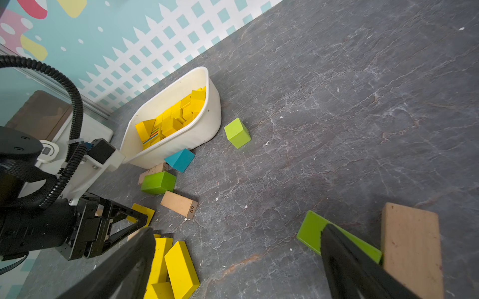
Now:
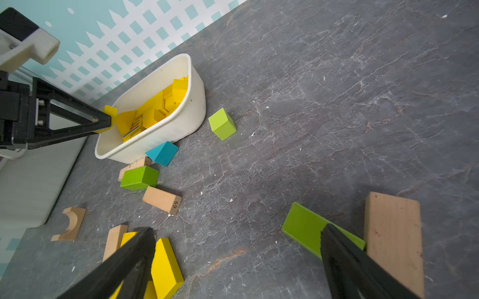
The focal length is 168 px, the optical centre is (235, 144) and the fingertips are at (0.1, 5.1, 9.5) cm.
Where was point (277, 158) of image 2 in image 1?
[291, 166]
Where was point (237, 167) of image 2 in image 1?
[252, 175]
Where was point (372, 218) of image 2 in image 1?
[388, 229]
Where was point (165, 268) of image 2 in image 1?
[182, 271]
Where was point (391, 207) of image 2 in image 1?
[408, 218]
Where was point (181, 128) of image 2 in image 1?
[199, 136]
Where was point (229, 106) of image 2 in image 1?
[244, 116]
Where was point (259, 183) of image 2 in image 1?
[274, 191]
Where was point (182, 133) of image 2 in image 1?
[200, 141]
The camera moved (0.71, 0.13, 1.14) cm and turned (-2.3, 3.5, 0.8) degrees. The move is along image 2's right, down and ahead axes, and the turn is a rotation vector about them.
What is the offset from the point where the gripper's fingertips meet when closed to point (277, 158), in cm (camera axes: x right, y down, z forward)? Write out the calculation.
In image 1: (291, 166)
Lens distortion: small
Corrected for the turn = (291, 166) rotated by (2.3, -3.5, -0.8) degrees = (280, 158)
Parallax in x = 280 - 277 = 3 px, too small to triangulate
Depth ≈ 22.1 cm
Right of the camera ≈ 5.6 cm
Down from the camera ≈ 1.6 cm
From the fingertips = (right, down, depth) - fingertips = (5.6, 1.6, 22.1) - (0.1, 5.1, 9.5) = (5.5, -3.5, 12.6) cm
Between the fingers? no
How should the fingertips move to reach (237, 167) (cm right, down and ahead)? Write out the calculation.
In image 1: (252, 175)
Lens distortion: small
Corrected for the turn = (252, 175) rotated by (2.3, -3.5, -0.8) degrees = (242, 168)
Parallax in x = 242 - 237 = 5 px, too small to triangulate
Depth ≈ 24.3 cm
Right of the camera ≈ 0.3 cm
Down from the camera ≈ 3.1 cm
From the fingertips = (right, down, depth) - fingertips = (0.3, 3.1, 24.3) - (0.1, 5.1, 9.5) = (0.2, -2.0, 14.8) cm
Between the fingers? no
